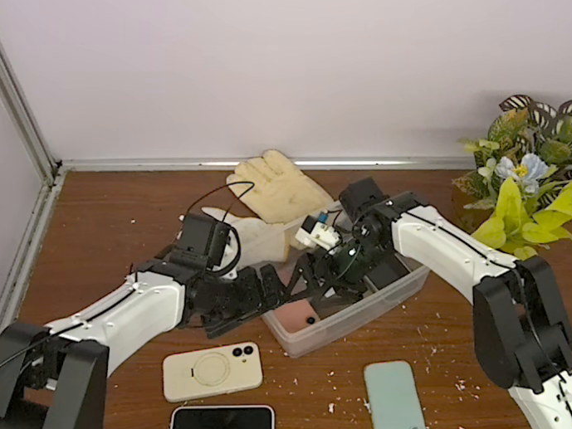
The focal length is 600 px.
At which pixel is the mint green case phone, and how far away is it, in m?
(398, 410), 0.904 m
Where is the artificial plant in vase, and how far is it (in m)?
(540, 172), 0.843 m
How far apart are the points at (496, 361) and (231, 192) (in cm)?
66.9
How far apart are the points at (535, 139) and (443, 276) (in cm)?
36.4
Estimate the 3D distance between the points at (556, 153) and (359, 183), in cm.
30.9
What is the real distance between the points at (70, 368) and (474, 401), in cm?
64.4
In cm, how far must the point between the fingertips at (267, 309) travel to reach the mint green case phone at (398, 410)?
25.0
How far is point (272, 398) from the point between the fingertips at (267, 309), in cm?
13.6
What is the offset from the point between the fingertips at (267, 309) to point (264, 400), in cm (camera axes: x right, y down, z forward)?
-0.4, 13.5, -2.7
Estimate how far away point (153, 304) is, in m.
0.629
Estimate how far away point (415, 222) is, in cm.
77.5
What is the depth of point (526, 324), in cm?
67.8
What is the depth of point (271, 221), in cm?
113.0
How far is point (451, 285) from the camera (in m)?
0.738
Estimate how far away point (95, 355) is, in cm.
49.2
